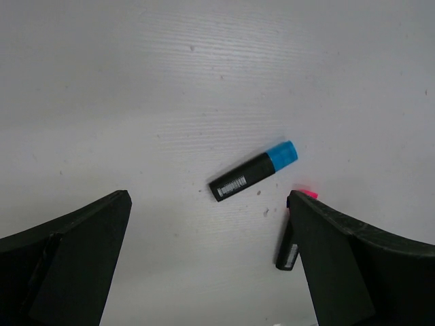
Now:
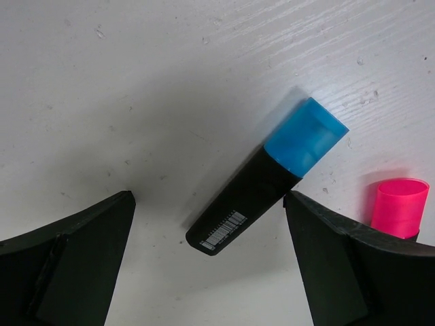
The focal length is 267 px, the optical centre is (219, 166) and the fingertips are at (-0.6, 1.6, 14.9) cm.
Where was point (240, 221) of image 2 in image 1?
[243, 183]
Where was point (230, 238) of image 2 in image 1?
[233, 191]
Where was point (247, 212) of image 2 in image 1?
[247, 179]
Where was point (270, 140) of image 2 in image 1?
[270, 151]
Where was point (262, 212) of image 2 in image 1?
[254, 182]
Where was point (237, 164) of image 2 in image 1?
[240, 157]
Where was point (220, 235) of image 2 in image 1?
[229, 188]
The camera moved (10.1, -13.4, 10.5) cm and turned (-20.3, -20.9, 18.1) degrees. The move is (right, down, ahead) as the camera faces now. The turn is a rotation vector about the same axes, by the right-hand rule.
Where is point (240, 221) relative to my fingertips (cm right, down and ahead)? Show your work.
Same point in image 1: (243, 183)
Lens distortion: small
Corrected for the turn = (243, 183) rotated by (20.3, 20.9, -18.1) degrees = (341, 56)
Shift in y = 56 − 221 = -165 px
Pixels from centre = 56 − 166 = -110 px
Depth = (focal length × move down − pixels from centre × move ahead) ÷ shift = (267 × (-13.4) − (-110) × 10.5) ÷ (-165) = (-3577.8 − (-1155)) ÷ (-165) = -2422.8 ÷ (-165) = 14.7 cm
Right of the camera = (x − centre x) × depth ÷ focal length = (240 − 219) × 14.7 ÷ 267 = 1.2 cm
Down from the camera = (y − centre y) × depth ÷ focal length = (221 − 166) × 14.7 ÷ 267 = 3.0 cm
Offset = (right, down, depth) − fingertips = (1.2, 3.0, 14.7) − (-0.6, 1.6, 14.9) = (1.8, 1.4, -0.2) cm
Between the fingers? yes
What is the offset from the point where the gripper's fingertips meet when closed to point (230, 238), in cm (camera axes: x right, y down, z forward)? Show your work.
Same point in image 1: (233, 191)
Lens distortion: small
Corrected for the turn = (233, 191) rotated by (20.3, 20.9, -18.1) degrees = (331, 69)
Shift in y = 69 − 238 = -169 px
Pixels from centre = 69 − 166 = -97 px
Depth = (focal length × move down − pixels from centre × move ahead) ÷ shift = (267 × (-13.4) − (-97) × 10.5) ÷ (-169) = (-3577.8 − (-1018.5)) ÷ (-169) = -2559.3 ÷ (-169) = 15.1 cm
Right of the camera = (x − centre x) × depth ÷ focal length = (230 − 219) × 15.1 ÷ 267 = 0.6 cm
Down from the camera = (y − centre y) × depth ÷ focal length = (238 − 166) × 15.1 ÷ 267 = 4.1 cm
Offset = (right, down, depth) − fingertips = (0.6, 4.1, 15.1) − (-0.6, 1.6, 14.9) = (1.2, 2.5, 0.2) cm
Between the fingers? maybe
